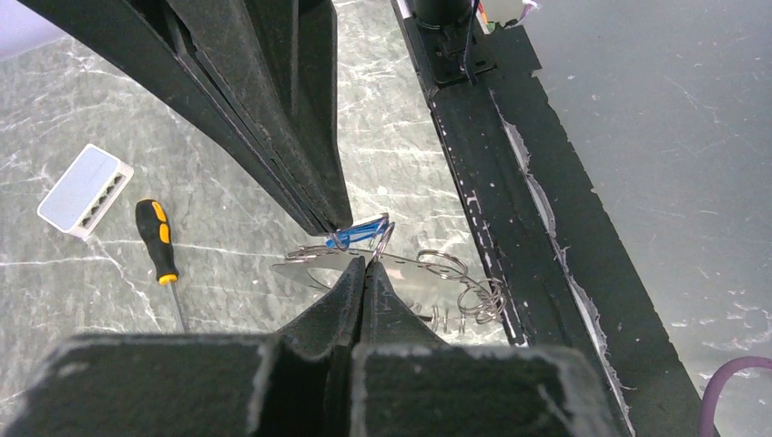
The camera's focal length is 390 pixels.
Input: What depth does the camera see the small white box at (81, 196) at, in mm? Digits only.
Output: 462
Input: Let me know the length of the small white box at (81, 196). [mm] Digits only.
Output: 104
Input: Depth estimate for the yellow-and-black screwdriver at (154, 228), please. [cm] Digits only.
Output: 42.4
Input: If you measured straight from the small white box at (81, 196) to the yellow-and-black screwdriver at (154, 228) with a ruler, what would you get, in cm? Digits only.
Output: 12.3
